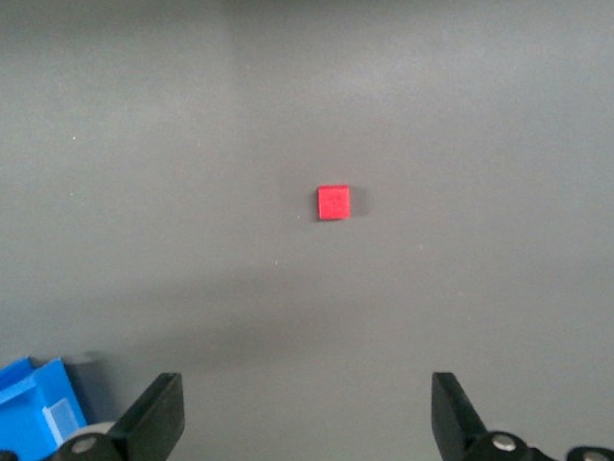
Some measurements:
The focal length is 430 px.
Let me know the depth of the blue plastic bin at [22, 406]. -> About 59.1 cm.
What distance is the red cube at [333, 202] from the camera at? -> About 53.1 cm.
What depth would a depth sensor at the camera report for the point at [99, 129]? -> About 53.5 cm.
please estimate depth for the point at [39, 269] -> About 57.5 cm.
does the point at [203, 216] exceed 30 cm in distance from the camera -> Yes.
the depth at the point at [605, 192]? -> About 52.8 cm.
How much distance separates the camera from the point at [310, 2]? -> About 49.8 cm.
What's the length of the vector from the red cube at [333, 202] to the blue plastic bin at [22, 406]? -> About 50.6 cm.
